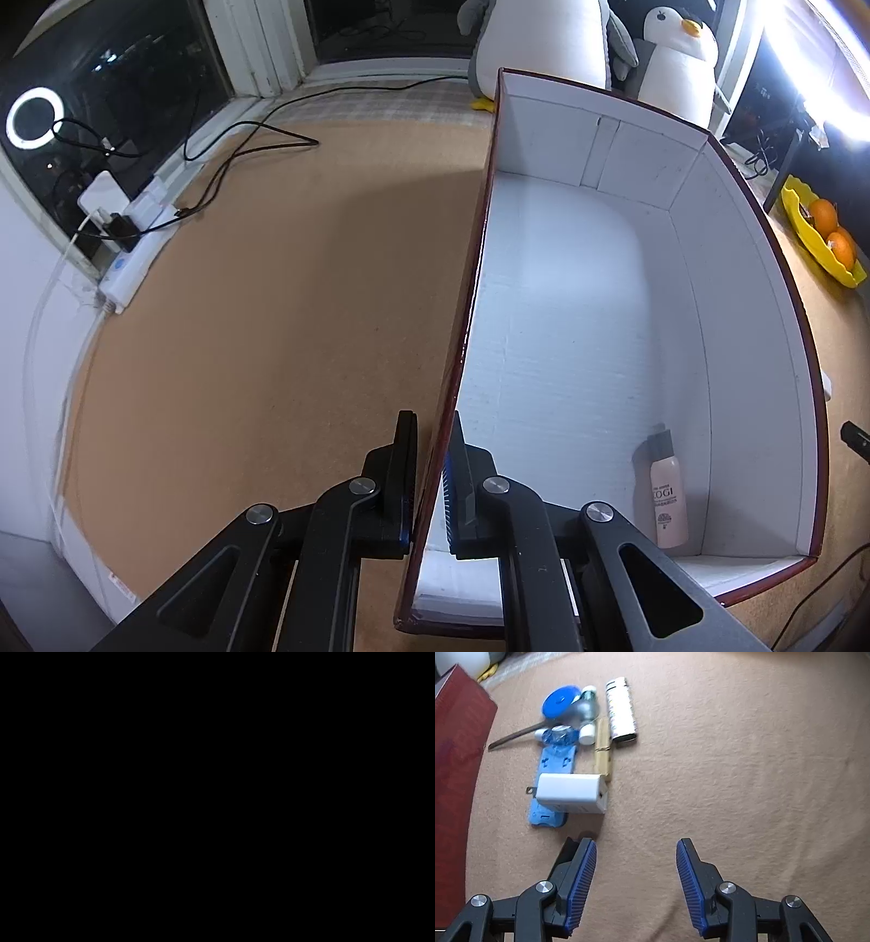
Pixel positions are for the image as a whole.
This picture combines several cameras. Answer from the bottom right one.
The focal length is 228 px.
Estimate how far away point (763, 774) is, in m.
0.16
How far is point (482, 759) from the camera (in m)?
0.25
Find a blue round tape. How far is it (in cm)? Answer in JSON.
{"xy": [559, 702], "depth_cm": 23.0}
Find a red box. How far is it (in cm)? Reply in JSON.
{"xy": [439, 795], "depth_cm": 17.0}
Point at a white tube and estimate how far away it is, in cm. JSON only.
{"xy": [621, 710], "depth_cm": 20.9}
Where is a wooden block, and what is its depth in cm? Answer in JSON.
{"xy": [603, 754], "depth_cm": 19.1}
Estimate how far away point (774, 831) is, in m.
0.14
